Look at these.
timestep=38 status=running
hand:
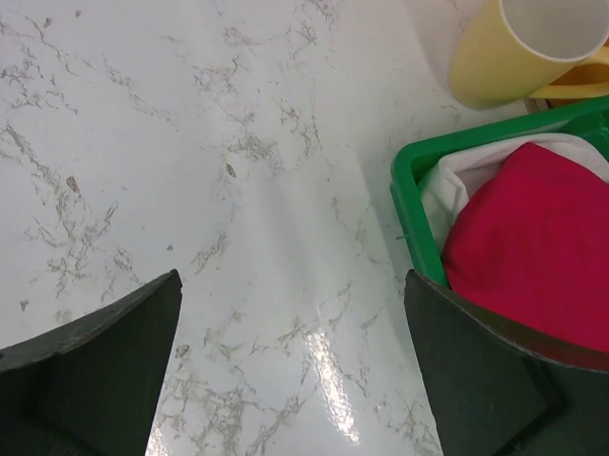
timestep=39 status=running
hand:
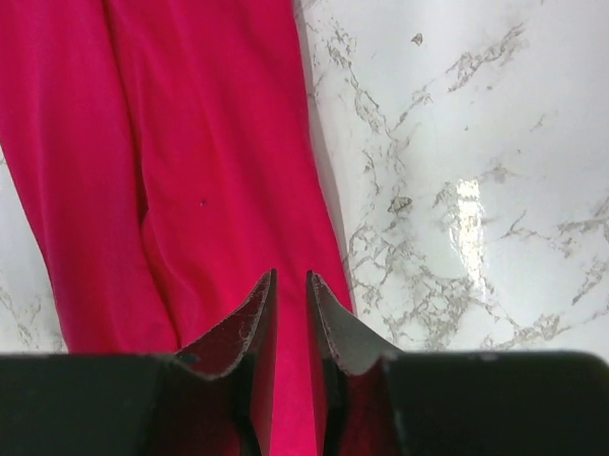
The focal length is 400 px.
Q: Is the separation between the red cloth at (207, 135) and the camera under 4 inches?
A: No
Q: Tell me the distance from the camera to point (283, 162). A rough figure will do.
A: 8 inches
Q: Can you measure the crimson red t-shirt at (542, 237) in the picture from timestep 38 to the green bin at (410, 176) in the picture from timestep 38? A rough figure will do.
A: 4 inches
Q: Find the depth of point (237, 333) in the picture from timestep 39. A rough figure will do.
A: 3 inches
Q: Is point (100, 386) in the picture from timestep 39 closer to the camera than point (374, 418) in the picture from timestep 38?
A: Yes
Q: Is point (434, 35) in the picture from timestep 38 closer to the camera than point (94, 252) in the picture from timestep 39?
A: No
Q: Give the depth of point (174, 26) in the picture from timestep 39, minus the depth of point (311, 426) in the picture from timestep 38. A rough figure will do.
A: -4 inches
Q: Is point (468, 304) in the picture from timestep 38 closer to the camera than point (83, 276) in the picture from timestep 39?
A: Yes
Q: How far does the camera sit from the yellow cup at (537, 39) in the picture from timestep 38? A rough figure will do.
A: 12 inches
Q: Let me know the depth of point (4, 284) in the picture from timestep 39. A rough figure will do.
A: 12 inches
